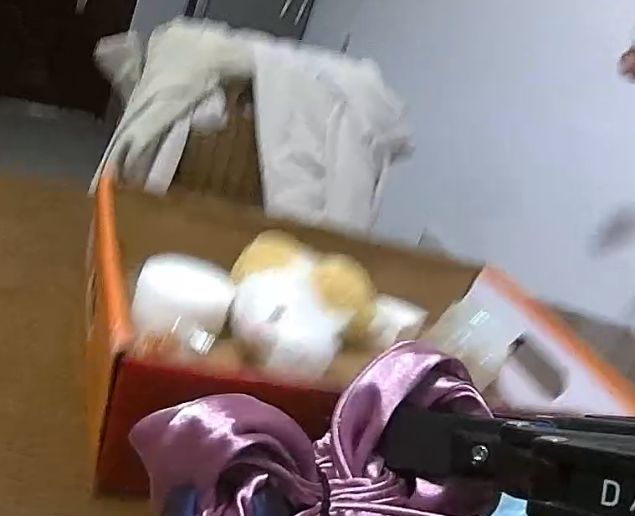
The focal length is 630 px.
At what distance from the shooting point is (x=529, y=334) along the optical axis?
18.36 inches

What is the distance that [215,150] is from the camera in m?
1.12

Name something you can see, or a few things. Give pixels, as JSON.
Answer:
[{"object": "purple satin cloth", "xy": [313, 460]}]

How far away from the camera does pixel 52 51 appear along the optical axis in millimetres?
4125

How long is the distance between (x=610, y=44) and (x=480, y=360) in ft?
3.51

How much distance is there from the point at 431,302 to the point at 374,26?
2.00m

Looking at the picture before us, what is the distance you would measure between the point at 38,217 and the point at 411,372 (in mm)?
395

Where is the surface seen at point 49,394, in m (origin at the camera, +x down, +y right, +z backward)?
(0.064, -0.129, -0.278)

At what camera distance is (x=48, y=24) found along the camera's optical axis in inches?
159.19

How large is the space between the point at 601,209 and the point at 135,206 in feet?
3.33

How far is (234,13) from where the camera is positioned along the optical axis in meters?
2.87

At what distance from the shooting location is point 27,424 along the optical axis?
0.827 feet

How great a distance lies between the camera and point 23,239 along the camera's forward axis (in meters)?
0.43

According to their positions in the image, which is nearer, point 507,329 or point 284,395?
point 284,395

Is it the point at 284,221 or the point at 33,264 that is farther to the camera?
the point at 284,221

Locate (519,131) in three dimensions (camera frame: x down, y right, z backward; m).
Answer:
(-0.310, 0.489, -1.433)

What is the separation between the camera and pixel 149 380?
21.4 centimetres

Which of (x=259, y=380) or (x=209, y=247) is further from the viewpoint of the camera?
(x=209, y=247)
